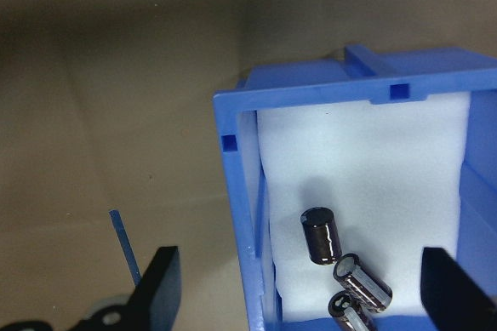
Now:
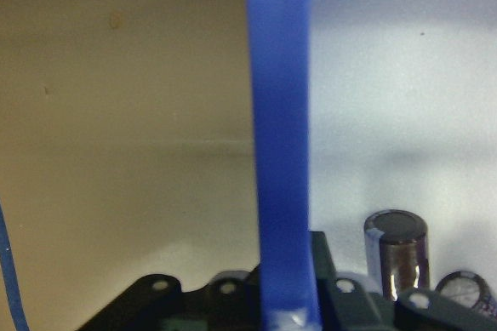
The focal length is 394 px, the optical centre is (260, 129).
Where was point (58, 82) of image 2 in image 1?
[156, 170]
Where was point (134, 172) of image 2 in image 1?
[206, 214]
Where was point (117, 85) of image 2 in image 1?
[189, 167]
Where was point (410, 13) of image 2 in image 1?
[346, 108]
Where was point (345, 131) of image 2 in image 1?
[324, 176]
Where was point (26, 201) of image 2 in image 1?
[146, 240]
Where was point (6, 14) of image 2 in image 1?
[123, 139]
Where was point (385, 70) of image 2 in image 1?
[339, 140]
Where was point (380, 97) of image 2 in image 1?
[340, 155]
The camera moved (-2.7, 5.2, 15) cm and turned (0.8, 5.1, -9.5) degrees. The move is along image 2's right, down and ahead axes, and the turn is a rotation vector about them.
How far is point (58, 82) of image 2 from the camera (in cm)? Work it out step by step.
In image 1: (156, 170)
Lens distortion: small
With the camera's turn undone = (156, 170) rotated by (-0.8, -5.1, 9.5) degrees = (111, 156)
Shift in y = 156 − 82 = 74 px
Pixels from centre = 156 − 129 = 27 px
Depth = (focal length × move down − pixels from centre × move ahead) / shift = (394 × 5.2 − 27 × 15) / 74 = (2048.8 − 405) / 74 = 1643.8 / 74 = 22.2 cm
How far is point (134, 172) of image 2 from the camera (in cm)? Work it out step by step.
In image 1: (206, 214)
Lens distortion: small
With the camera's turn undone = (206, 214) rotated by (-0.8, -5.1, 9.5) degrees = (156, 208)
Shift in y = 208 − 172 = 36 px
Pixels from centre = 208 − 129 = 79 px
Depth = (focal length × move down − pixels from centre × move ahead) / shift = (394 × 5.2 − 79 × 15) / 36 = (2048.8 − 1185) / 36 = 863.8 / 36 = 24.0 cm
